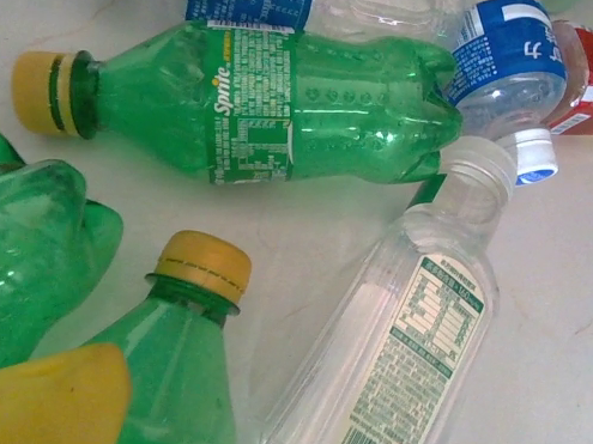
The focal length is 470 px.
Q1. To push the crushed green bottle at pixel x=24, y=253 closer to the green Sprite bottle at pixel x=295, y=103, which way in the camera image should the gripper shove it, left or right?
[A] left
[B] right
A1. B

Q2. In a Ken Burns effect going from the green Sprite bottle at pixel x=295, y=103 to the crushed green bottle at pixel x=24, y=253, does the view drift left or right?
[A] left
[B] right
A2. A

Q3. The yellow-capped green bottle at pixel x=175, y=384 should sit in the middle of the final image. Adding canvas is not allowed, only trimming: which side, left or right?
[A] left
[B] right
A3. B

